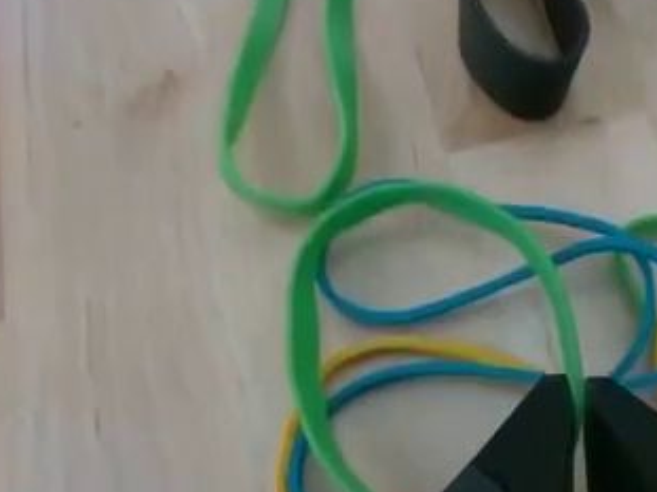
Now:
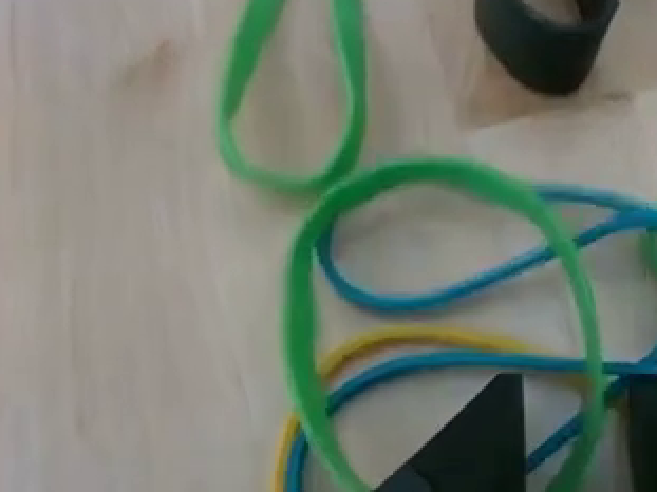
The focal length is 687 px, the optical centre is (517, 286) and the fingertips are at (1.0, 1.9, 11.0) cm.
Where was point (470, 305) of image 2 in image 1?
[454, 319]
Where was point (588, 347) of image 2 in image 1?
[566, 359]
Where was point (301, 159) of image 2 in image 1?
[297, 182]
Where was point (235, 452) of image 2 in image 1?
[239, 455]
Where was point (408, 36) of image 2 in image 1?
[398, 66]
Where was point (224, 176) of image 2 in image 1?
[227, 198]
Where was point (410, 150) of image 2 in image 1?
[399, 174]
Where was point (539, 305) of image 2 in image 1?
[518, 319]
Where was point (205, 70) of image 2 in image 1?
[208, 98]
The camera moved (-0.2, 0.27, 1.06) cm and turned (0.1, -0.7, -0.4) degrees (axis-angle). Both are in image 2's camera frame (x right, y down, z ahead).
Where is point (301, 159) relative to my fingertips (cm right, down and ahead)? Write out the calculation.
Match in image 1: (297, 182)
Lens distortion: small
With the camera's turn undone = (297, 182) rotated by (-0.1, 0.7, 0.4) degrees = (307, 182)
Shift in y = 182 − 159 = 23 px
Pixels from centre = 182 − 286 = -104 px
Depth = (focal length × move down − pixels from centre × move ahead) ÷ shift = (687 × 0.27 − (-104) × 1.06) ÷ 23 = (185.49 − (-110.24)) ÷ 23 = 295.73 ÷ 23 = 12.9 cm
Right of the camera = (x − centre x) × depth ÷ focal length = (301 − 517) × 12.9 ÷ 687 = -4.1 cm
Down from the camera = (y − centre y) × depth ÷ focal length = (159 − 286) × 12.9 ÷ 687 = -2.4 cm
Offset = (right, down, depth) − fingertips = (-4.1, -2.4, 12.9) − (1.0, 1.9, 11.0) = (-5.1, -4.3, 1.9) cm
Is that point where the fingertips would close? no
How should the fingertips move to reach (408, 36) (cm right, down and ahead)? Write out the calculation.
Match in image 1: (398, 66)
Lens distortion: small
With the camera's turn undone = (398, 66) rotated by (-0.1, 0.7, 0.4) degrees = (408, 67)
Shift in y = 67 − 36 = 31 px
Pixels from centre = 67 − 286 = -219 px
Depth = (focal length × move down − pixels from centre × move ahead) ÷ shift = (687 × 0.27 − (-219) × 1.06) ÷ 31 = (185.49 − (-232.14)) ÷ 31 = 417.63 ÷ 31 = 13.5 cm
Right of the camera = (x − centre x) × depth ÷ focal length = (408 − 517) × 13.5 ÷ 687 = -2.1 cm
Down from the camera = (y − centre y) × depth ÷ focal length = (36 − 286) × 13.5 ÷ 687 = -4.9 cm
Offset = (right, down, depth) − fingertips = (-2.1, -4.9, 13.5) − (1.0, 1.9, 11.0) = (-3.1, -6.8, 2.5) cm
Is that point where the fingertips would close? no
